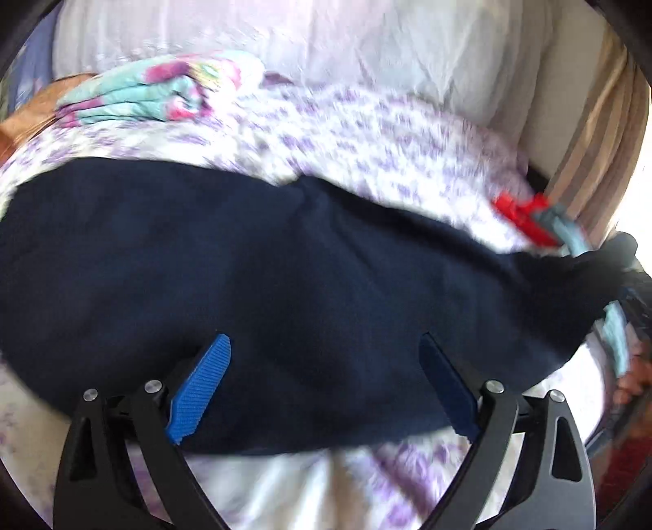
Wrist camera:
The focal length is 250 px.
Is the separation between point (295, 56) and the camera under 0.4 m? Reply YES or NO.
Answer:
NO
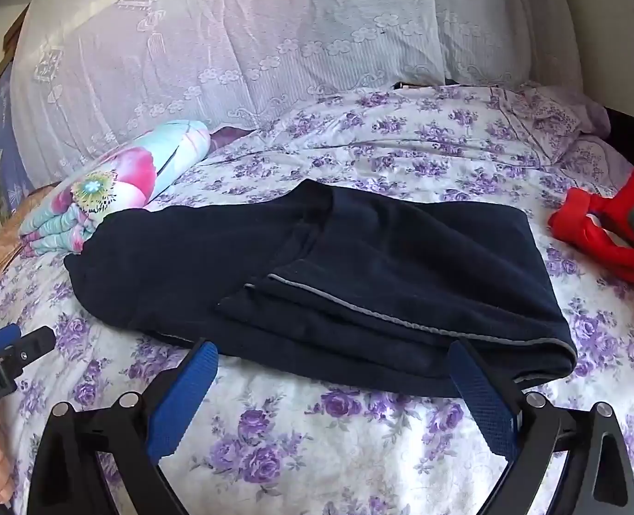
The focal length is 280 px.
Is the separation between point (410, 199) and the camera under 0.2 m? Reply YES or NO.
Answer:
NO
